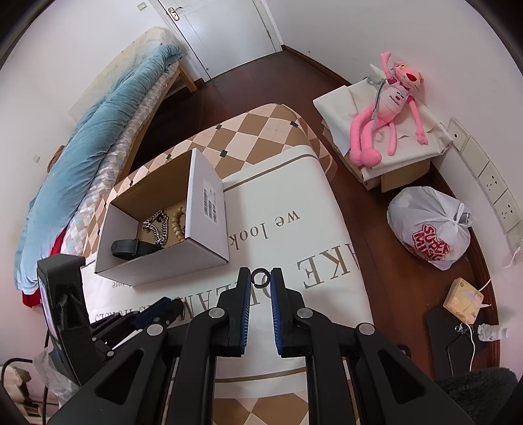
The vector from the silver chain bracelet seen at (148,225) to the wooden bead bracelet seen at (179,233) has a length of 79 mm.
